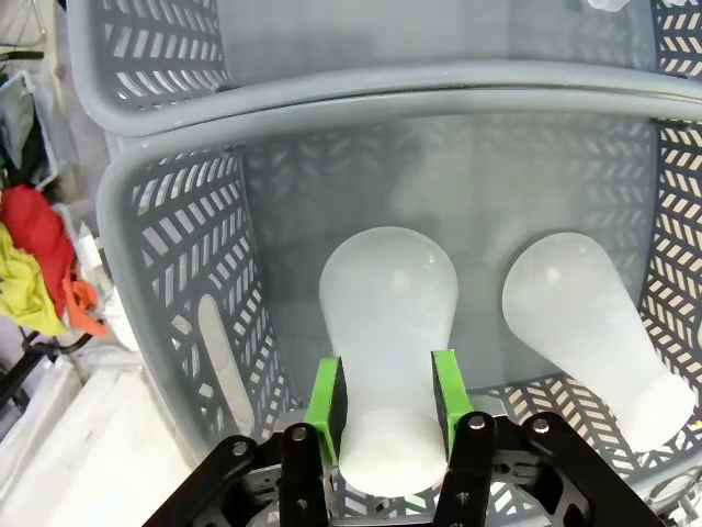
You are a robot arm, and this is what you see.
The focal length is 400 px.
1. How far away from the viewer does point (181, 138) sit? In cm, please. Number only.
9.8
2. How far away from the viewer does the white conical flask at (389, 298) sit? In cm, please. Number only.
18.5
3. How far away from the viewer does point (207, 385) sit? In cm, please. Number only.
16.0
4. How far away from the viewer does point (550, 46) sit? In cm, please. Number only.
19.1
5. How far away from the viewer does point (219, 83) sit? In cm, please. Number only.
18.5
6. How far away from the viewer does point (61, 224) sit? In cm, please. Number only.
98.6
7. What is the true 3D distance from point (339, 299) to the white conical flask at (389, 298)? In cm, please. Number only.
2.8
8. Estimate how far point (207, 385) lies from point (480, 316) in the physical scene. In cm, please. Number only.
18.3
